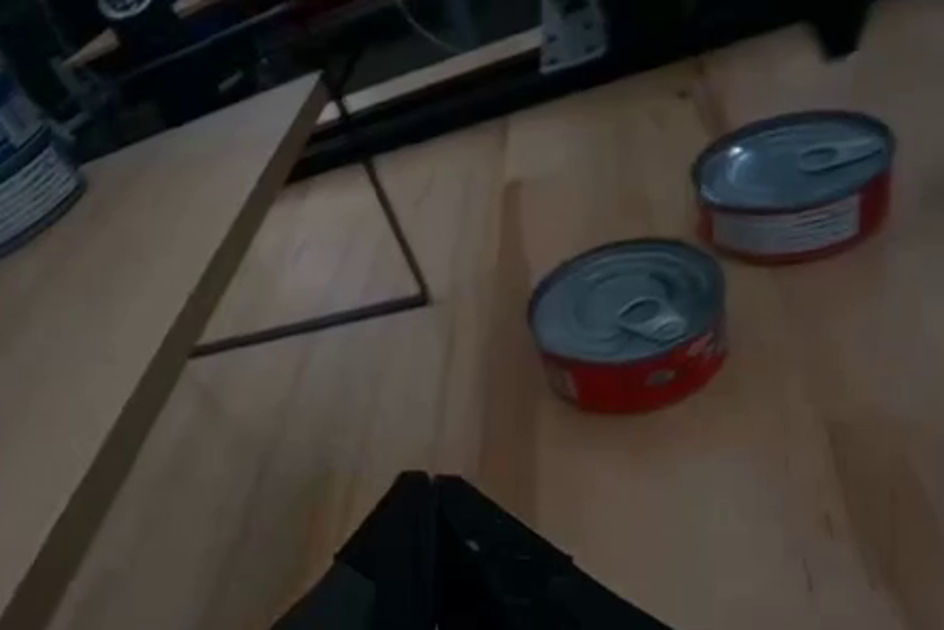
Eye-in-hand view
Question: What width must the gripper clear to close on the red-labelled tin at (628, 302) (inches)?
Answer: 3.1 inches.

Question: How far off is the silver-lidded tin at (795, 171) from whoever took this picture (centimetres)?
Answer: 32.4 centimetres.

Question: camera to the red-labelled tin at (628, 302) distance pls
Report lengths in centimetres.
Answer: 30.7 centimetres.

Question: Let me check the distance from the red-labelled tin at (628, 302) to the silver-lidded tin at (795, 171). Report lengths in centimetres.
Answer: 10.9 centimetres.

